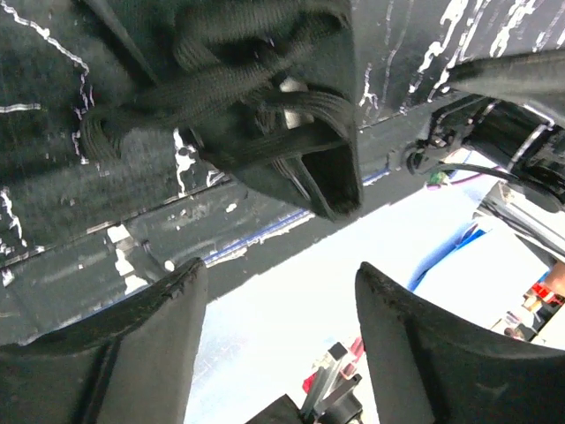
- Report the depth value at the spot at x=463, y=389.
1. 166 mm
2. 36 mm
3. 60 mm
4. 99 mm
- 3.
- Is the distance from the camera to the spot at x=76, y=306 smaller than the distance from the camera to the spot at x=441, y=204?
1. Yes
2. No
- 1.
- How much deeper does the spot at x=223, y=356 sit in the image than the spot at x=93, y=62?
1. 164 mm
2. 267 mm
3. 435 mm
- 2.
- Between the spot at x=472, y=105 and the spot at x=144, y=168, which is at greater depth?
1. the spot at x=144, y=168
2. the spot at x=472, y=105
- 2.
